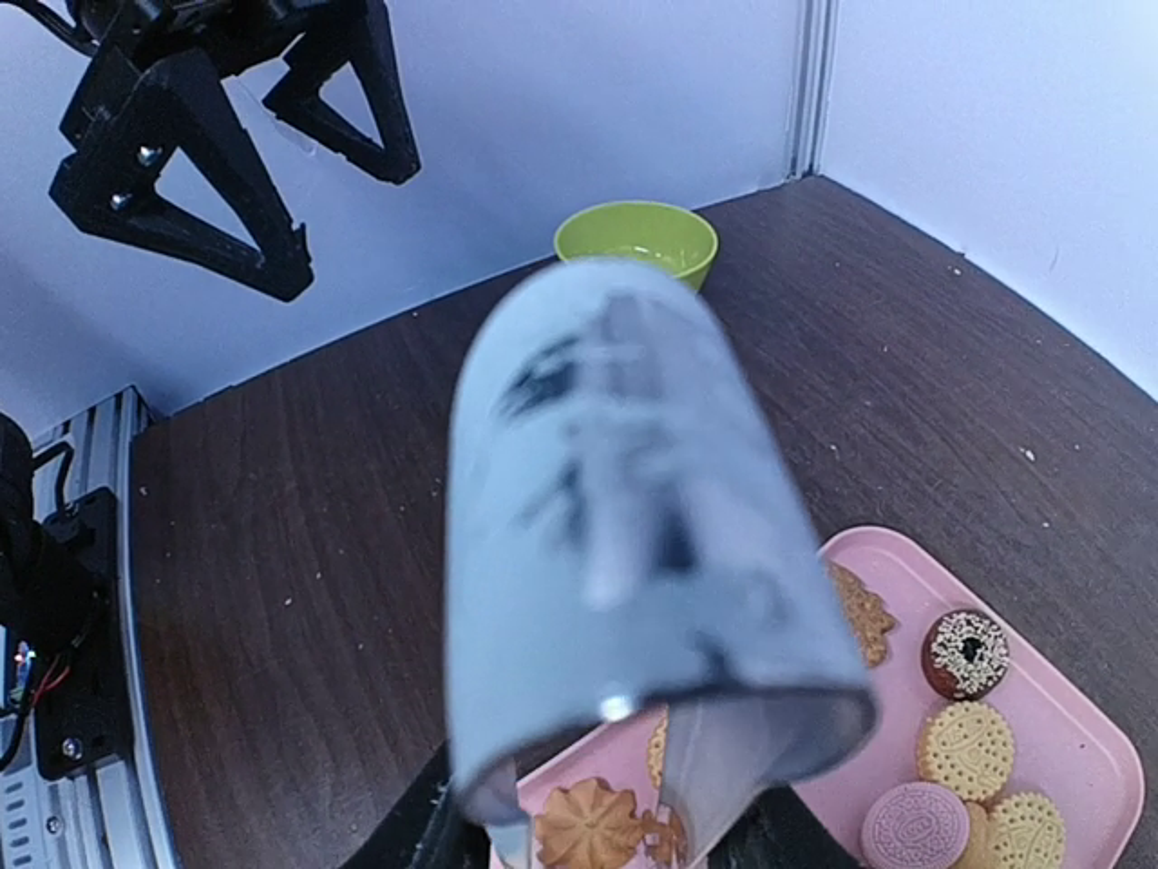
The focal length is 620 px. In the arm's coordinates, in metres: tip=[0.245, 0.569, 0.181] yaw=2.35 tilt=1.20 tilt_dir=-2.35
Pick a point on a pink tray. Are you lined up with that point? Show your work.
Pink tray: pixel (1075, 755)
Spot straight below the gripper: (616, 851)
Offset right in the image ≈ 0.222 m
Offset up in the image ≈ 0.003 m
Image right, in the arm's axes = (cos(yaw), sin(yaw)) = (cos(2.35), sin(2.35)) = (-0.703, 0.711)
Image up, in the arm's axes = (-sin(yaw), cos(yaw)) = (-0.711, -0.703)
Move = offset right * image right + offset up * image up = 0.222 * (-0.703, 0.711) + 0.003 * (-0.711, -0.703) = (-0.158, 0.156) m
Target = tip + move = (0.245, 0.569) + (-0.158, 0.156) = (0.087, 0.725) m
Length of the move = sqrt((-0.158)^2 + 0.156^2) = 0.222 m
Lined up (within 0.02 m)? 0.222 >= 0.02, so no
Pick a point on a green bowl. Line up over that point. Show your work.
Green bowl: pixel (657, 234)
Spot straight below the gripper: (616, 851)
Offset right in the image ≈ 0.048 m
Offset up in the image ≈ 0.398 m
Image right, in the arm's axes = (cos(yaw), sin(yaw)) = (cos(2.35), sin(2.35)) = (-0.703, 0.711)
Image up, in the arm's axes = (-sin(yaw), cos(yaw)) = (-0.711, -0.703)
Move = offset right * image right + offset up * image up = 0.048 * (-0.703, 0.711) + 0.398 * (-0.711, -0.703) = (-0.317, -0.246) m
Target = tip + move = (0.245, 0.569) + (-0.317, -0.246) = (-0.072, 0.323) m
Length of the move = sqrt((-0.317)^2 + (-0.246)^2) = 0.401 m
Already lined up (within 0.02 m)? 0.401 >= 0.02, so no
